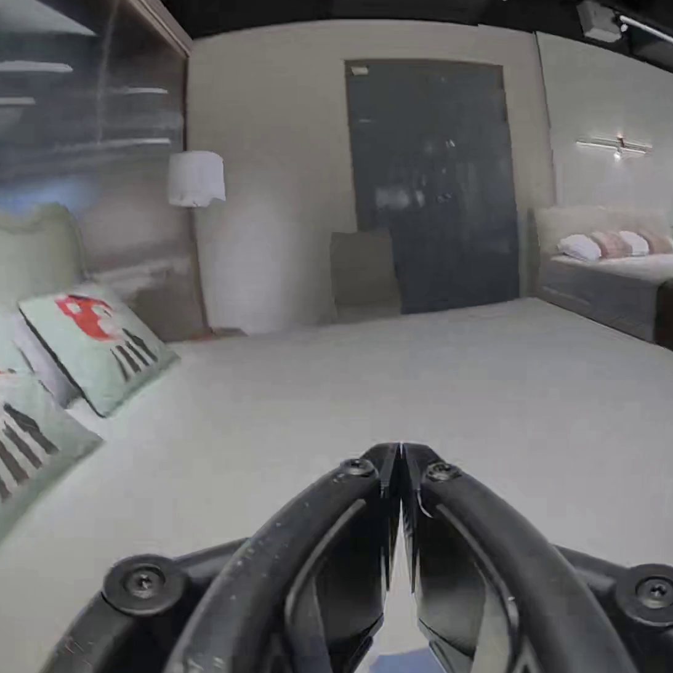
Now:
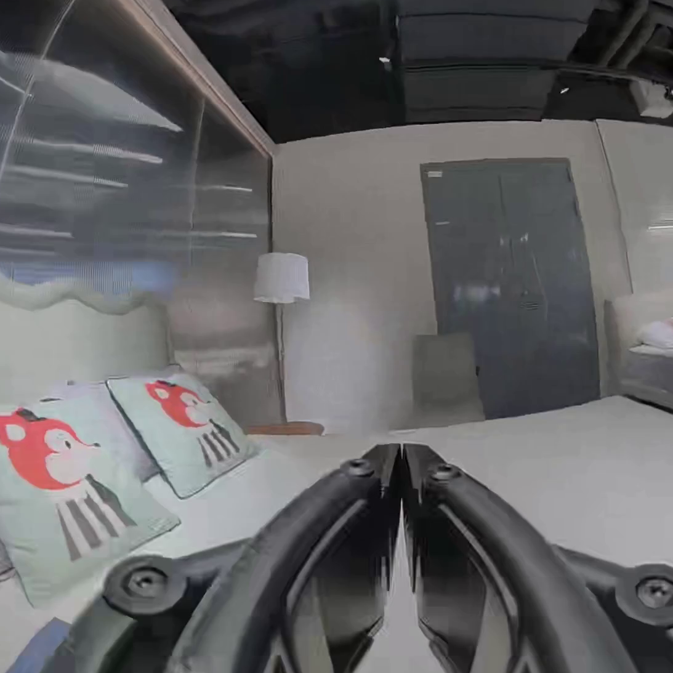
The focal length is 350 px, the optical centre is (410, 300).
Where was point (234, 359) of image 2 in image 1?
[149, 266]
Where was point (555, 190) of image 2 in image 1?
[485, 97]
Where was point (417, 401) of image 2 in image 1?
[335, 299]
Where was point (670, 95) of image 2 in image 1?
[618, 20]
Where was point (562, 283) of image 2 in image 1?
[485, 187]
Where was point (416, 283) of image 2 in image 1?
[335, 181]
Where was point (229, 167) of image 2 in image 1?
[142, 67]
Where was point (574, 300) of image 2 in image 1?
[496, 205]
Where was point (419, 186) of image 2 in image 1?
[342, 83]
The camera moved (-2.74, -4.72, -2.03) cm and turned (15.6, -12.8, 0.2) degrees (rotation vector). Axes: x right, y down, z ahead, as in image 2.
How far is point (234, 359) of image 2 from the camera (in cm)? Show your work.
Match in image 1: (149, 266)
Lens distortion: too large to triangulate
Estimated depth ~ 211.3 cm
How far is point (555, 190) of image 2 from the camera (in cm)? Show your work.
Match in image 1: (485, 97)
Lens distortion: too large to triangulate
Estimated depth ~ 297.8 cm
